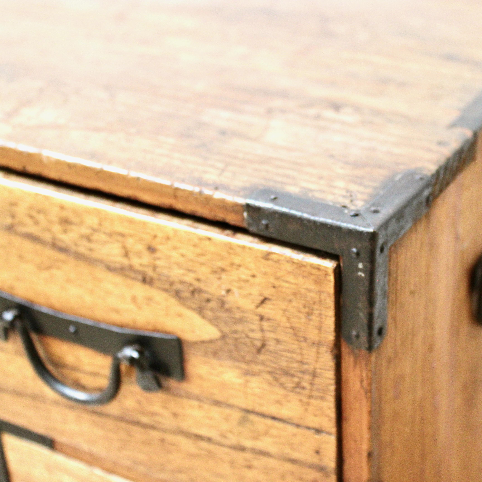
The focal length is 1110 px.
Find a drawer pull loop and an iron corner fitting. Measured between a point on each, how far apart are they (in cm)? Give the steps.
Drawer pull loop: pixel (60, 384), depth ≈ 52.6 cm
Iron corner fitting: pixel (349, 243), depth ≈ 43.0 cm
Difference in the image plane ≈ 14.4 cm
Depth difference = 52.6 − 43.0 = 9.6 cm
Total distance = √(difference in the image plane² + depth difference²) = √(14.4² + 9.6²) = 17.3 cm
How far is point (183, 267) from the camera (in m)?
0.470
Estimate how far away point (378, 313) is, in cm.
44.3
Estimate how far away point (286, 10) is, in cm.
65.8
